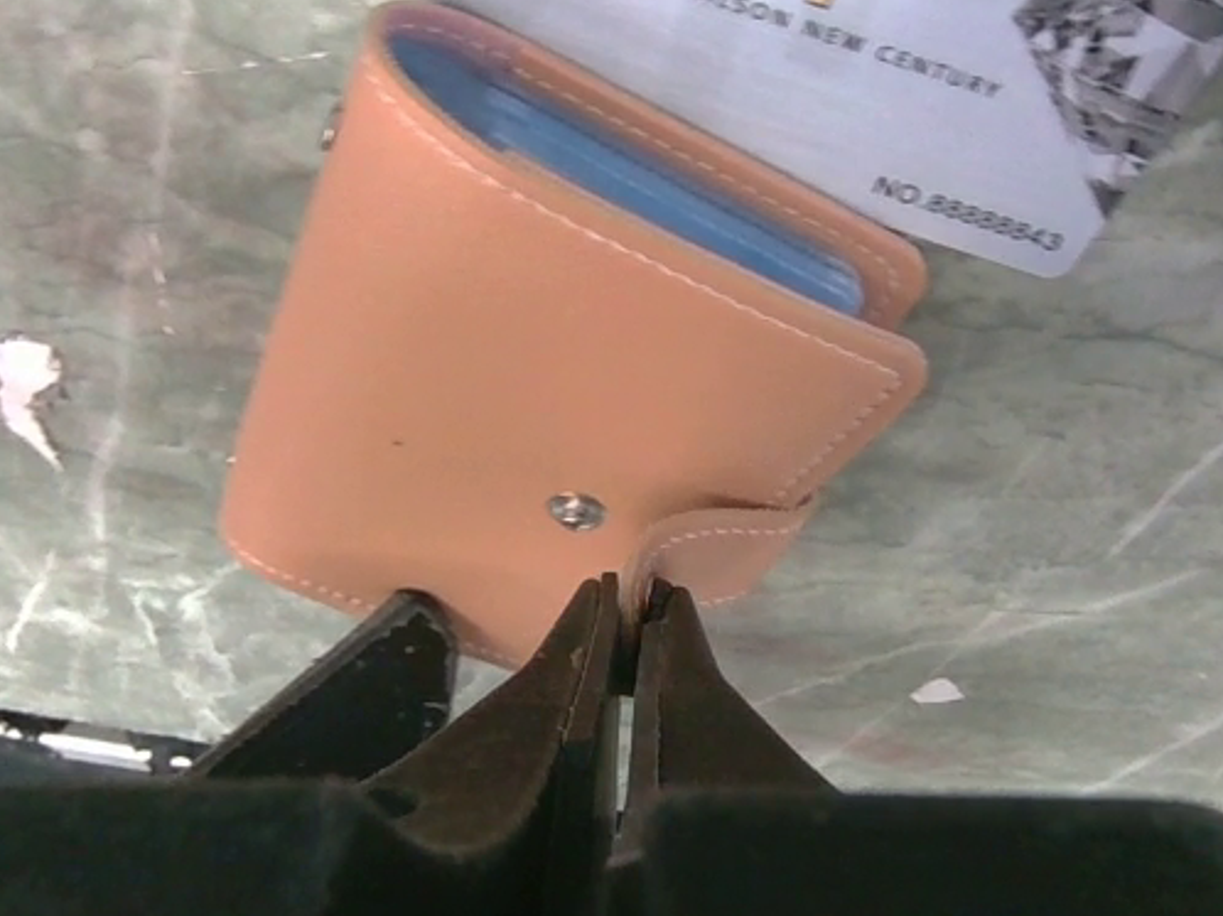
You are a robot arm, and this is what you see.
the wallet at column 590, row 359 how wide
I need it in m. 0.076 metres.
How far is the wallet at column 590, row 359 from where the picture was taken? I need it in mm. 135 millimetres.
